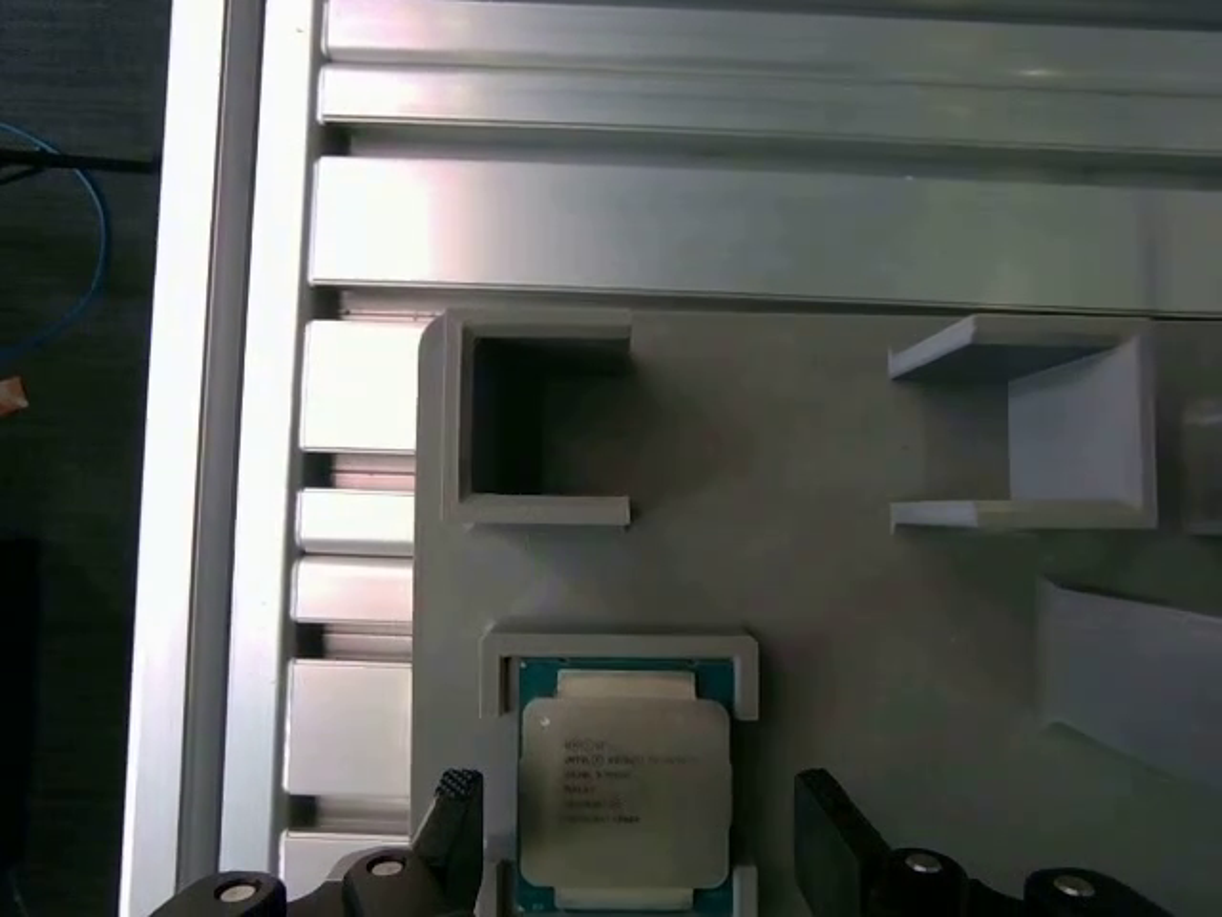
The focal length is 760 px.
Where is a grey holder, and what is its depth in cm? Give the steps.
Position in the image: (1075, 373)
Endpoints: (1022, 316), (1022, 528)
Size in pixels = 528 - 316 = 212 px
True size ~ 3.8 cm
Distance from the camera = focal length * true size / size in pixels = 760 * 3.8 / 212 = 13.6 cm
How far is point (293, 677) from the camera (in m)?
0.176
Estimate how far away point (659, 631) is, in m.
0.170
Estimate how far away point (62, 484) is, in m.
1.028
